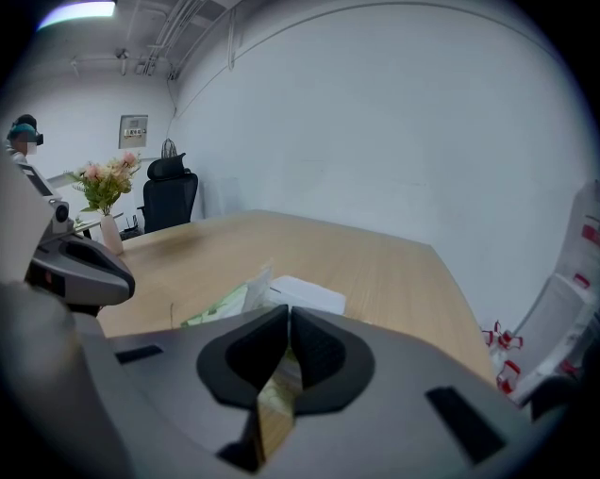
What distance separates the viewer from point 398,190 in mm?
503

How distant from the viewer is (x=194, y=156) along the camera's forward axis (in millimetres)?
1262

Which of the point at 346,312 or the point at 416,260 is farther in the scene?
the point at 416,260

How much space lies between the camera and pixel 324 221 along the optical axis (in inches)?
27.40

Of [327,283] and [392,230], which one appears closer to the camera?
[327,283]

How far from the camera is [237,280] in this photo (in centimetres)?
25.2

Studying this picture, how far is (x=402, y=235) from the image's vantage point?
21.23 inches

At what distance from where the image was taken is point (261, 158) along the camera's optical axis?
80.7cm

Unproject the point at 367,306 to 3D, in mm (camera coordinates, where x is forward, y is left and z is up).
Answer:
(212, -112, -111)

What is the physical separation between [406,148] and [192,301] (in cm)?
79.5

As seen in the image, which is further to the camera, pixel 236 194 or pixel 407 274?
pixel 236 194

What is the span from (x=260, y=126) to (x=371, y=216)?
33.03 inches

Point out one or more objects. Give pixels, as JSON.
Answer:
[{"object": "wet wipe", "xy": [258, 287]}]

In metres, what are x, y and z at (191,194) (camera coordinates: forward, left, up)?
(0.709, 0.657, 0.272)

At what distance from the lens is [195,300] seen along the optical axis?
191mm

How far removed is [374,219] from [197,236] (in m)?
0.70

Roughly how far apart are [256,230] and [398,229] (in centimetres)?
58.6

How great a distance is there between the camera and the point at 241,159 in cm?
90.1
